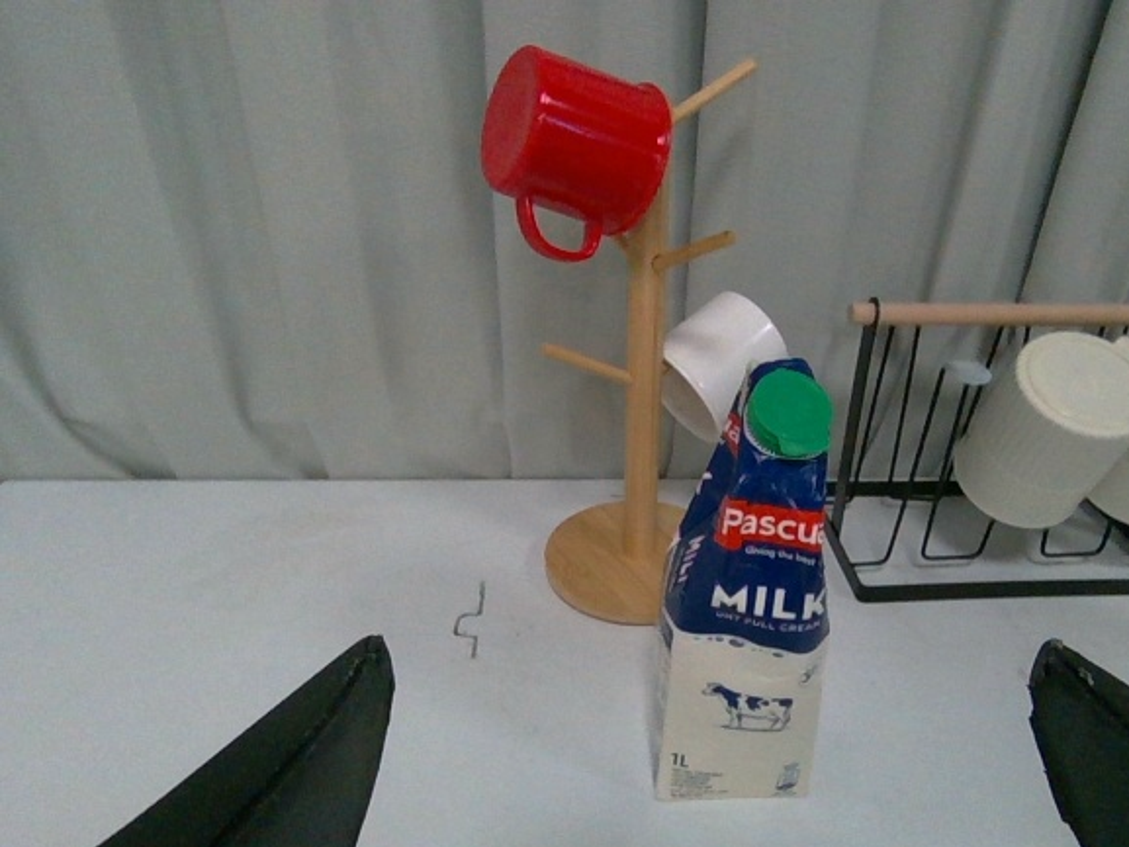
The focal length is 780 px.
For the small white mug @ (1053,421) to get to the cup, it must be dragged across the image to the left.
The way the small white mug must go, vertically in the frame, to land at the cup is up.
